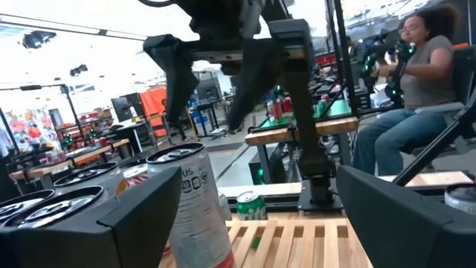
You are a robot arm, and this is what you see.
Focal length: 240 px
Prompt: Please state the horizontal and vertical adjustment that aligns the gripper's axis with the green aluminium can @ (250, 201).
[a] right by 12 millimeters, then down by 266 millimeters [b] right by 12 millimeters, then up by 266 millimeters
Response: [a] right by 12 millimeters, then down by 266 millimeters

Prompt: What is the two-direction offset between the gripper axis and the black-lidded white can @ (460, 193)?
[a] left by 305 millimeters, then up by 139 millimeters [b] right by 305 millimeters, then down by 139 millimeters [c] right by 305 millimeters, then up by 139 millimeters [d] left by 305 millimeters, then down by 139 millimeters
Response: [b] right by 305 millimeters, then down by 139 millimeters

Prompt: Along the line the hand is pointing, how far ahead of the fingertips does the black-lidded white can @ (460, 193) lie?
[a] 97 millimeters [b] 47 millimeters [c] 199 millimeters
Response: [c] 199 millimeters

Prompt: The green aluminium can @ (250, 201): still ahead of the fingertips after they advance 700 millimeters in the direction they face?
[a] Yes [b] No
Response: [b] No

